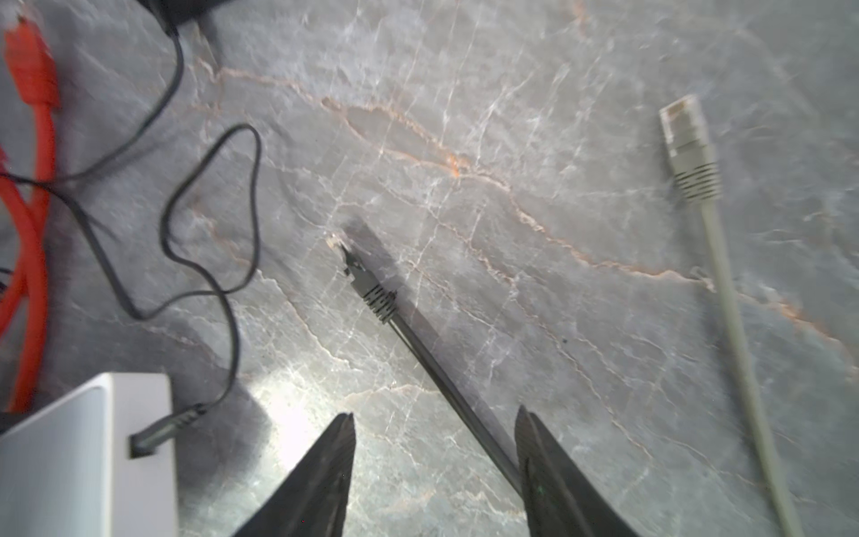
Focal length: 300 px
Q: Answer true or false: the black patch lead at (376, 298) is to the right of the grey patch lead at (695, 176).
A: false
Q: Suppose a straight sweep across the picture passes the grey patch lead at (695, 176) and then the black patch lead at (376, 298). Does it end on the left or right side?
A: left
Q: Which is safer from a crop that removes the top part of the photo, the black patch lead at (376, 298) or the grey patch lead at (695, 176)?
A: the black patch lead
